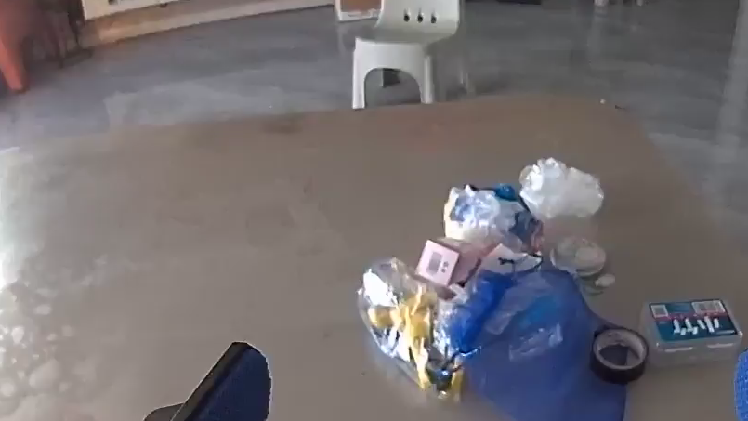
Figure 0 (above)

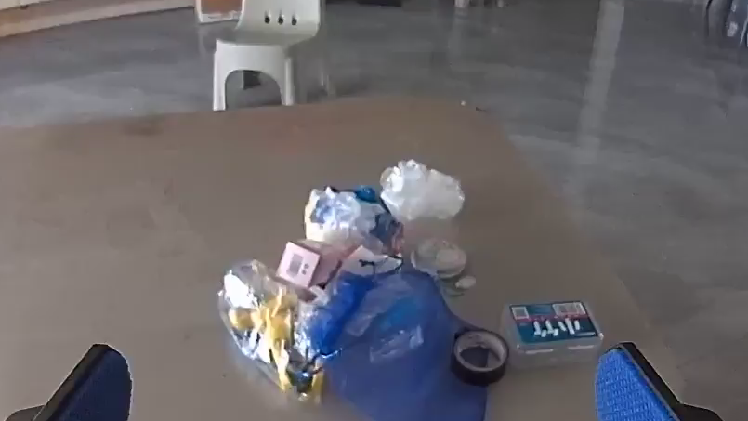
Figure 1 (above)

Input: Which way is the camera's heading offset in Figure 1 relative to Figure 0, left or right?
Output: right
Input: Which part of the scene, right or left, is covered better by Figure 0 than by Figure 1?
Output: left
